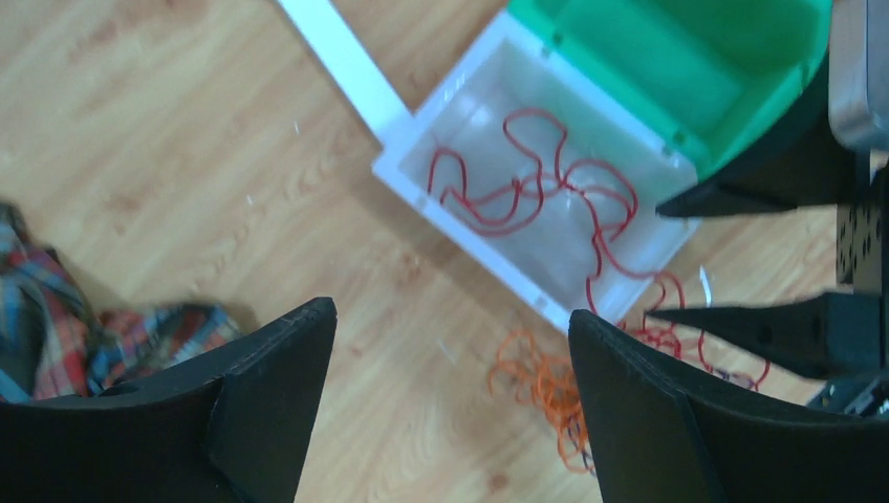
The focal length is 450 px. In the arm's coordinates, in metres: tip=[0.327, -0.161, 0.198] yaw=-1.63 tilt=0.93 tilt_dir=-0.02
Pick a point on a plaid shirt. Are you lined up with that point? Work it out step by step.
Plaid shirt: at (76, 350)
Where the gripper would land, going straight down: (465, 294)
Gap right in the picture ≈ -0.247 m
Gap up in the picture ≈ -0.041 m
Picture right, in the arm's axes = (cos(yaw), sin(yaw)) = (cos(-1.63), sin(-1.63)) = (-0.059, -0.998)
Picture up, in the arm's axes = (-sin(yaw), cos(yaw)) = (0.998, -0.059)
Move = gap right * picture right + gap up * picture up = -0.247 * (-0.059, -0.998) + (-0.041) * (0.998, -0.059) = (-0.026, 0.249) m
Target = tip + move = (0.327, -0.161) + (-0.026, 0.249) = (0.301, 0.088) m
Length of the move = sqrt((-0.026)^2 + 0.249^2) = 0.250 m
Lined up (within 0.02 m)? 0.250 >= 0.02, so no
